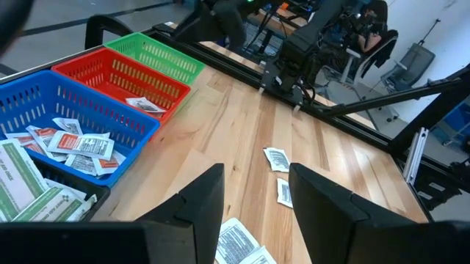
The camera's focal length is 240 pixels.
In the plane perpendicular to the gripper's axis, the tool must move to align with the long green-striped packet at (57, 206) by 15.6 centimeters left and 6.5 centimeters down.
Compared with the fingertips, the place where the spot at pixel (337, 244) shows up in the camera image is lower.
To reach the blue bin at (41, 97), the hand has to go left.
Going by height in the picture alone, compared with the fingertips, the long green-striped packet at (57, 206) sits lower.
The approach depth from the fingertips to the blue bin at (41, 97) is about 18.4 centimeters.
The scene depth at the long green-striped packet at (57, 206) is 19.1 centimeters.
